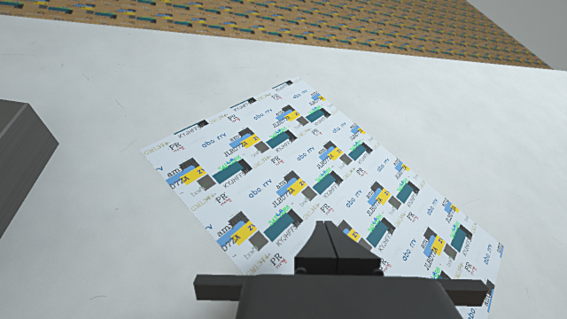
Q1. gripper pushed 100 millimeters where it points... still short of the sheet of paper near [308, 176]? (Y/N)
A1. N

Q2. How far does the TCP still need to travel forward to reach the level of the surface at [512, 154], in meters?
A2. roughly 0.208 meters

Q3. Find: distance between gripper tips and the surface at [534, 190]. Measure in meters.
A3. roughly 0.342 meters

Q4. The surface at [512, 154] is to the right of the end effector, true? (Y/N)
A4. Y

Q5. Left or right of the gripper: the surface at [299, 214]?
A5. left

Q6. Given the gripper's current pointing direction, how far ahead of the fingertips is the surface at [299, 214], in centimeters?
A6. roughly 4.2 centimeters

